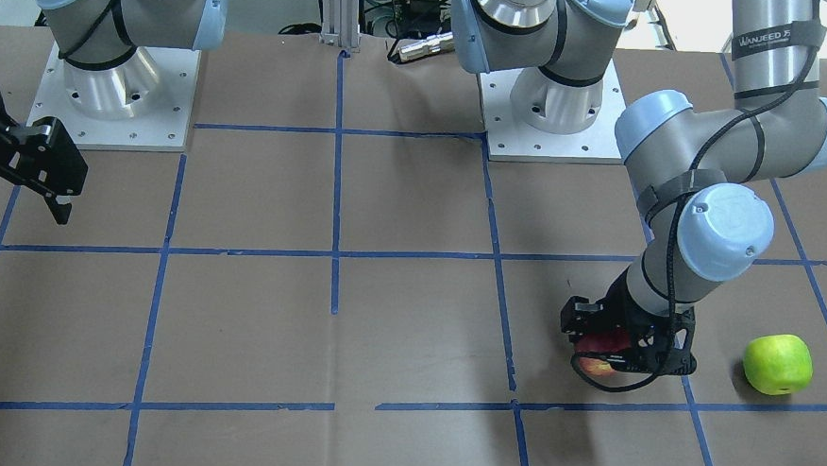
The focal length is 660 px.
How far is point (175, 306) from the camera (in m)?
0.916
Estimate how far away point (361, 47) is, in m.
1.193
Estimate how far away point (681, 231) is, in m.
0.585
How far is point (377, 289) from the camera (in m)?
0.944
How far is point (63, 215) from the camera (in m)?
0.550
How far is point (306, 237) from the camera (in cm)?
98.6
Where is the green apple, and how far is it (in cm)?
(772, 364), 84.1 cm
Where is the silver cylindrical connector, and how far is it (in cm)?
(438, 44), 117.3 cm
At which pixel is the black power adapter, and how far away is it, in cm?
(421, 2), 222.9 cm
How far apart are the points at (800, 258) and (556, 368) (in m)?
0.440
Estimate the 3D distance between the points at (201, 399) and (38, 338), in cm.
24.0
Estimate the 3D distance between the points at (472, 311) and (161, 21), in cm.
59.4
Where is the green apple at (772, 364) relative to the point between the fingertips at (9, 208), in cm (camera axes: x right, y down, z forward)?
81.4, 15.6, 28.3
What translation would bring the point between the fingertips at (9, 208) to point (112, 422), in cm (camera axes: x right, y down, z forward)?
-2.6, 22.8, 27.2
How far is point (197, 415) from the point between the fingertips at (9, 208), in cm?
36.5
